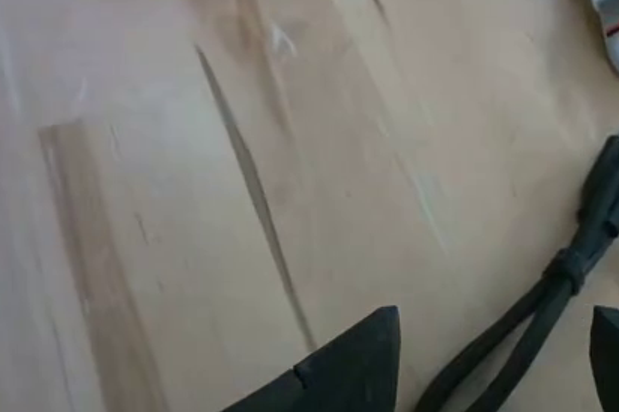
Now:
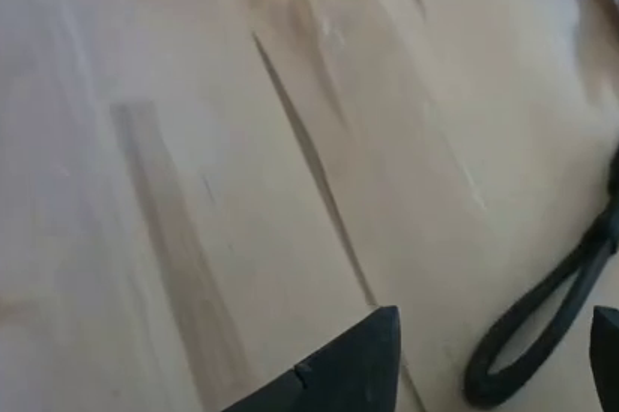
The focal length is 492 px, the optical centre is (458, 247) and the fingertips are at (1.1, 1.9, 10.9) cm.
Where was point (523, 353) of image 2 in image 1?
[476, 399]
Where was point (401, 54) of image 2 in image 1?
[358, 65]
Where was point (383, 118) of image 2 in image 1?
[335, 137]
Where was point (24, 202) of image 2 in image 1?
out of view
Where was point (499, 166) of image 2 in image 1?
[459, 190]
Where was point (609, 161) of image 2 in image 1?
[580, 183]
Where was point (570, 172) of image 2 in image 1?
[536, 195]
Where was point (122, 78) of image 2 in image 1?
[52, 98]
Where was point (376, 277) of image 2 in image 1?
[317, 318]
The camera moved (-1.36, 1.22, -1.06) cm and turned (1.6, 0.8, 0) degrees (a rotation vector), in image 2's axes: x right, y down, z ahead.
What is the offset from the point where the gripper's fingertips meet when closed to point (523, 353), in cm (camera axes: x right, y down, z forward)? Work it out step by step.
Match in image 1: (476, 399)
Lens distortion: small
Corrected for the turn = (476, 399) rotated by (-1.6, -0.8, 0) degrees = (469, 414)
Disparity in y = 414 - 353 = 61 px
Pixels from centre = 414 - 247 = 167 px
Depth = (focal length * move down - pixels from centre * move ahead) / disparity = (492 * 1.22 - 167 * (-1.06)) / 61 = (600.24 - (-177.02)) / 61 = 777.26 / 61 = 12.7 cm
Right of the camera = (x - centre x) * depth / focal length = (523 - 458) * 12.7 / 492 = 1.7 cm
Down from the camera = (y - centre y) * depth / focal length = (353 - 247) * 12.7 / 492 = 2.7 cm
Offset = (right, down, depth) - fingertips = (1.7, 2.7, 12.7) - (1.1, 1.9, 10.9) = (0.6, 0.8, 1.8) cm
Between the fingers? maybe
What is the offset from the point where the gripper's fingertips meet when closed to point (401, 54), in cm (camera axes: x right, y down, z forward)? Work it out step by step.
Match in image 1: (358, 65)
Lens distortion: small
Corrected for the turn = (358, 65) rotated by (-1.6, -0.8, 0) degrees = (352, 80)
Disparity in x = 352 - 401 = -49 px
Pixels from centre = 352 - 458 = -106 px
Depth = (focal length * move right - pixels from centre * move ahead) / disparity = (492 * (-1.36) - (-106) * (-1.06)) / (-49) = (-669.12 - 112.36) / (-49) = -781.48 / (-49) = 15.9 cm
Right of the camera = (x - centre x) * depth / focal length = (401 - 458) * 15.9 / 492 = -1.8 cm
Down from the camera = (y - centre y) * depth / focal length = (54 - 247) * 15.9 / 492 = -6.2 cm
Offset = (right, down, depth) - fingertips = (-1.8, -6.2, 15.9) - (1.1, 1.9, 10.9) = (-2.9, -8.1, 5.0) cm
Between the fingers? no
